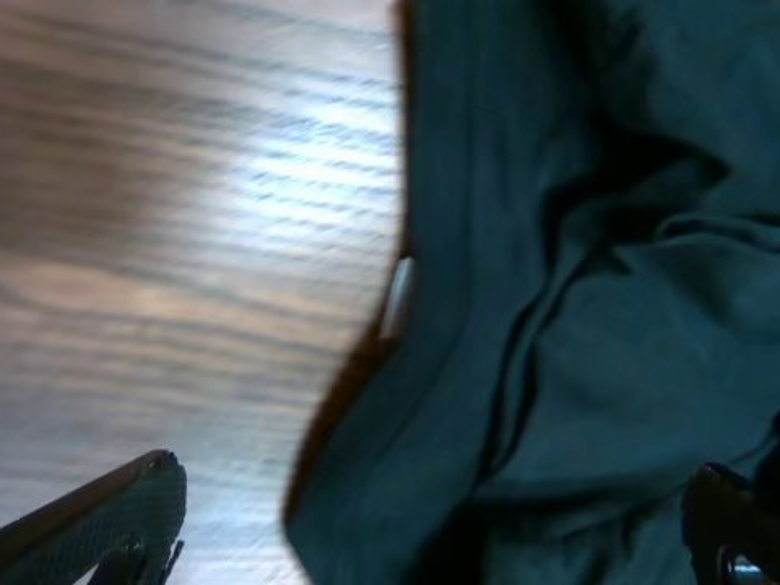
Input: left or right for the black garment at (618, 226)
[A] left
[B] right
Output: [B] right
Input: Along the gripper's pointing direction, would the black garment at (618, 226) lie beyond a 6 cm advance?
[A] No
[B] Yes
Output: [B] Yes
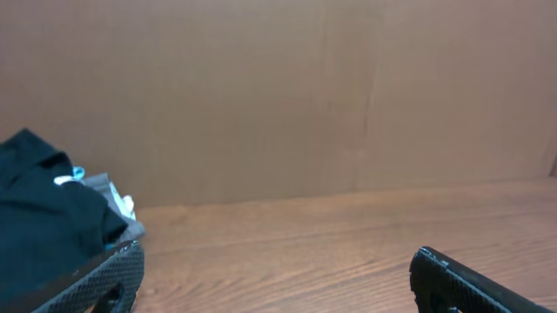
Input: left or right for the black garment at (61, 223)
[A] left
[B] right
Output: [A] left
Input: Along the gripper's pointing direction, would the black garment at (61, 223) lie beyond a 12 cm advance?
[A] Yes
[B] No
Output: [A] Yes
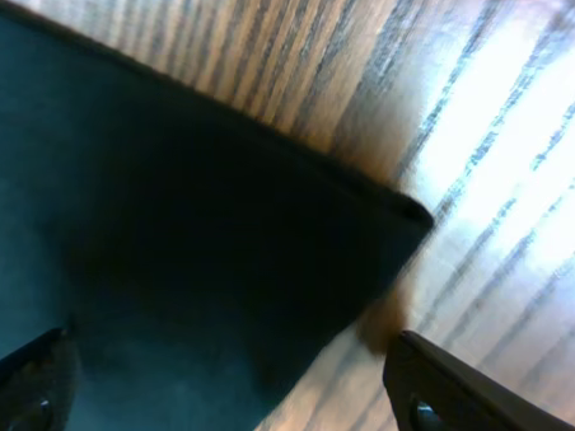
Input: left or right for the black fabric at (54, 191)
[A] right
[B] left
Output: [B] left
